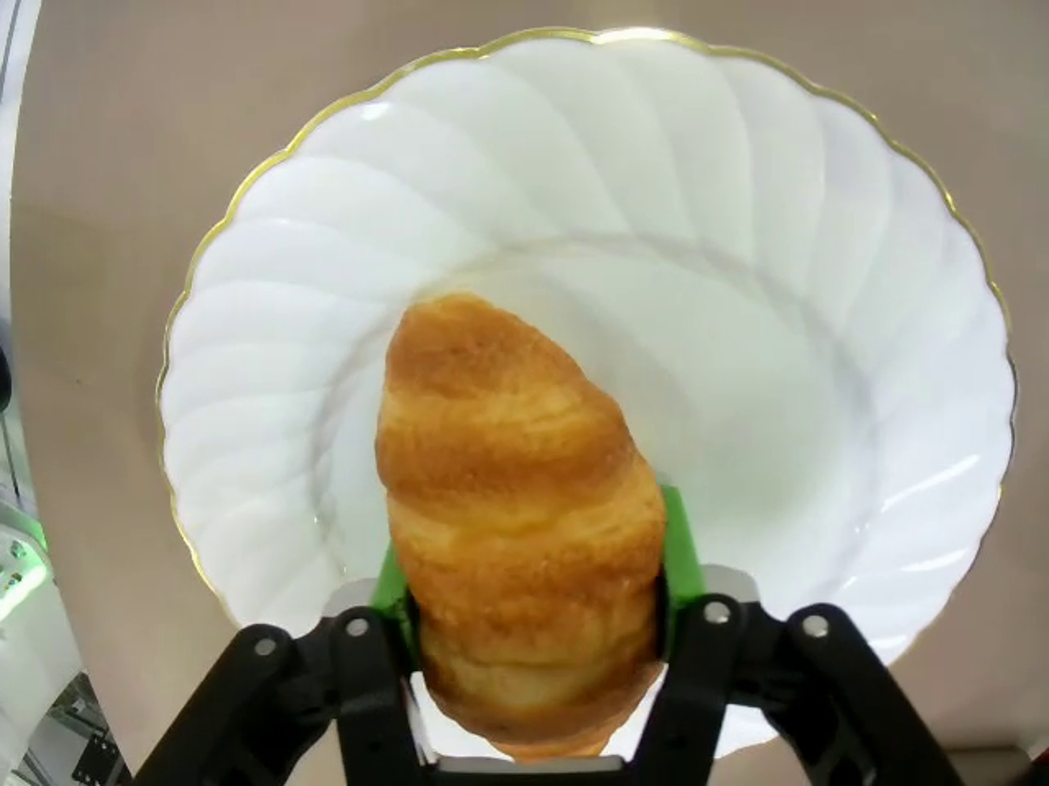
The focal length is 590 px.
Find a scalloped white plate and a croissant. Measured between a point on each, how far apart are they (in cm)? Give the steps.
Scalloped white plate: at (803, 311), depth ≈ 10.8 cm
Croissant: at (512, 442), depth ≈ 9.9 cm
Difference across the image ≈ 6.3 cm
Depth difference = 10.8 - 9.9 = 0.9 cm
Distance = sqrt(difference across the image^2 + depth difference^2) = sqrt(6.3^2 + 0.9^2) = 6.4 cm
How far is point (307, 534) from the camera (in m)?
0.144
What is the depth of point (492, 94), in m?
0.091
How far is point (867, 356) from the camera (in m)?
0.110
